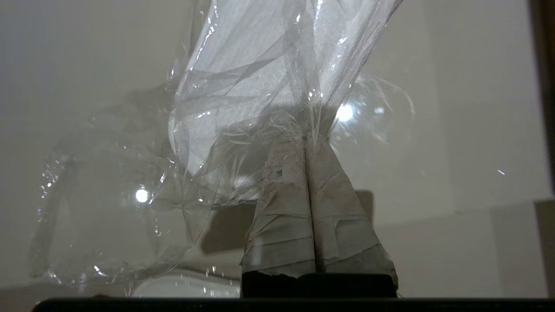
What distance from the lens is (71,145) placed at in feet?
1.469

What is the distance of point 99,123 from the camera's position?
441 mm

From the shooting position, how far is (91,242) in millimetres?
376

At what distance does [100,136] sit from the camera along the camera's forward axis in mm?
448
